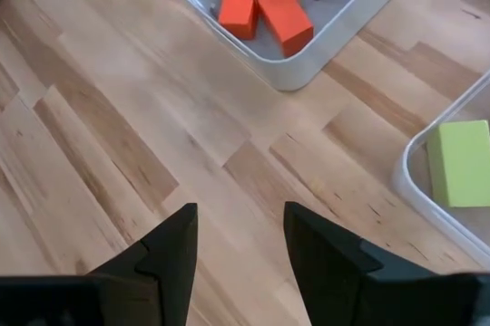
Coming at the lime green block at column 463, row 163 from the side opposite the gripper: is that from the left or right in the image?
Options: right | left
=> right
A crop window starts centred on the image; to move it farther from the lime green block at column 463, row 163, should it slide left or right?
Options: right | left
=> left
